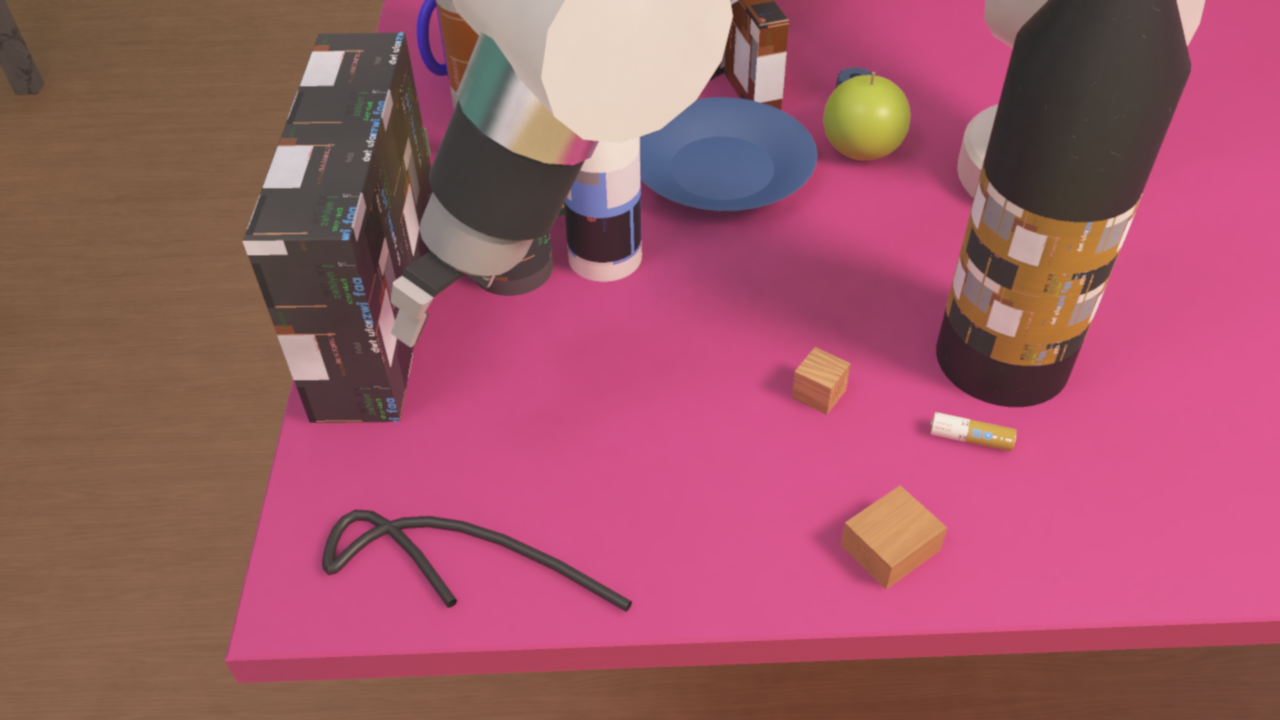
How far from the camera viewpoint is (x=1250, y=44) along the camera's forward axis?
100.4cm

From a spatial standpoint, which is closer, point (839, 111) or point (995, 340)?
point (995, 340)

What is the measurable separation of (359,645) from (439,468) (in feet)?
0.409

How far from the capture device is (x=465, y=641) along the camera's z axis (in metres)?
0.611

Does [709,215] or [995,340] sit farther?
[709,215]

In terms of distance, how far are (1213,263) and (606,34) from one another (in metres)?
0.550

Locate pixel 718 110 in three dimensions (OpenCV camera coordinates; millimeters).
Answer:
(65, -207, 922)

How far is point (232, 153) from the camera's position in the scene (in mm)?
2367

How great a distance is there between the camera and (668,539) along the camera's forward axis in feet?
2.145

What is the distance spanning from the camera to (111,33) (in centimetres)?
270.7

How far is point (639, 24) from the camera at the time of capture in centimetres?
47.8

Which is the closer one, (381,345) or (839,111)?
(381,345)

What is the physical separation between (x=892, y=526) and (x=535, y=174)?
11.12 inches

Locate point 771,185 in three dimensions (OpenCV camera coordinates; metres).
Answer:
(0.103, -0.136, 0.867)

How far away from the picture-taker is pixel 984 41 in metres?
1.015

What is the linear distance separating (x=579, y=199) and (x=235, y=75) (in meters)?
2.098

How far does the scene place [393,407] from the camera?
70.7 cm
